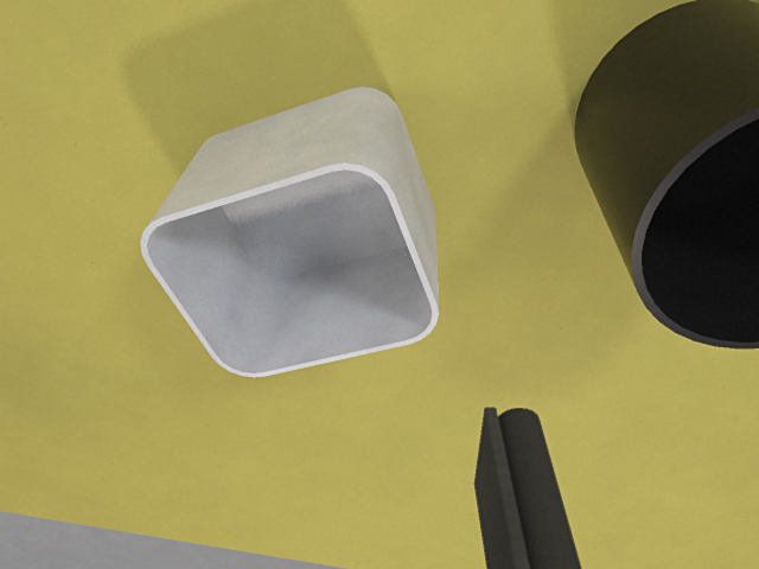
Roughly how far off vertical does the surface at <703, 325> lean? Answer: approximately 0°
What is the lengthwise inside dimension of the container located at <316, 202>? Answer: approximately 9 cm
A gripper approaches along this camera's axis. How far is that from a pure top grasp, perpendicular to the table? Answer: approximately 37°
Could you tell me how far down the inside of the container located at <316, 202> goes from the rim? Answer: approximately 7 cm
